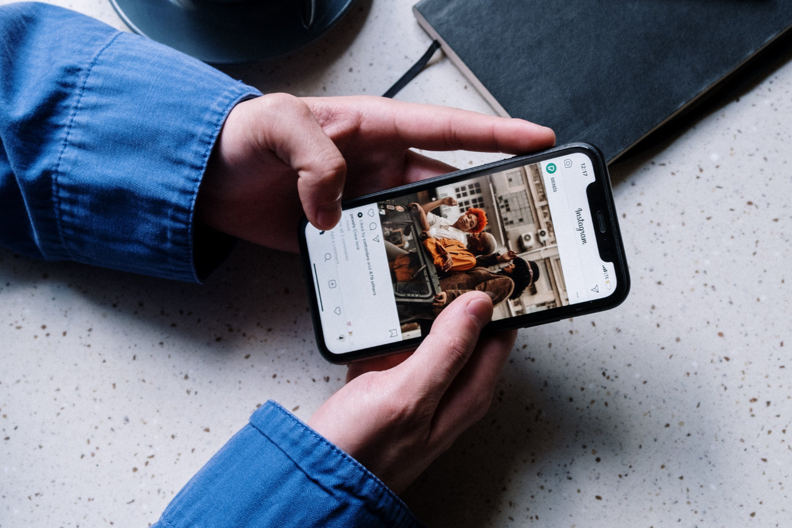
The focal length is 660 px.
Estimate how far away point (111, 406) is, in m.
0.328
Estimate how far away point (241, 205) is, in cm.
31.7
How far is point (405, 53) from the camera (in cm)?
34.3
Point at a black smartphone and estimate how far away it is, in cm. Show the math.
Position in the image: (467, 250)
Opposite edges: (310, 290), (614, 215)
Span in the image = √((614 − 310)² + (290 − 215)²) = 313 px
Physical span ≈ 14.2 cm
Distance = focal length × physical span / span in the image = 660 × 14.2 / 313 = 29.9 cm
